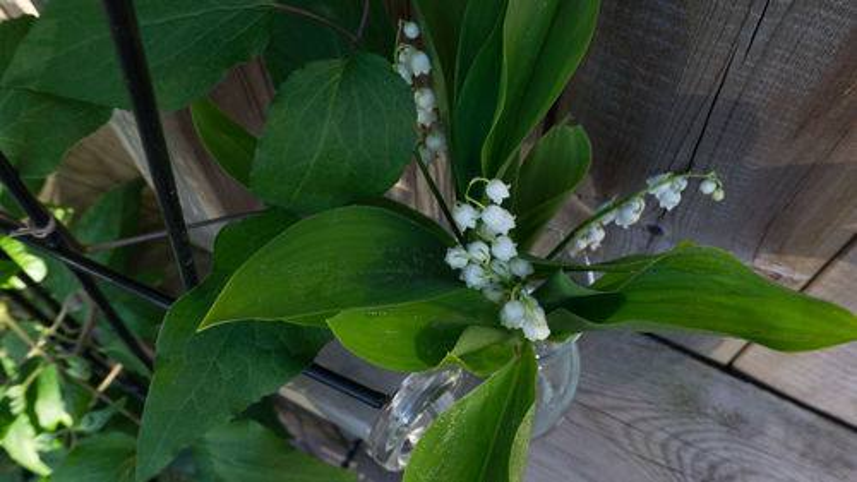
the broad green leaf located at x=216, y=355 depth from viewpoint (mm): 377
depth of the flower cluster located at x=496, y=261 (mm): 345
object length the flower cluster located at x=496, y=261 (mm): 71
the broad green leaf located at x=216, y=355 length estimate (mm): 145
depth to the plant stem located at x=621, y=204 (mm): 365
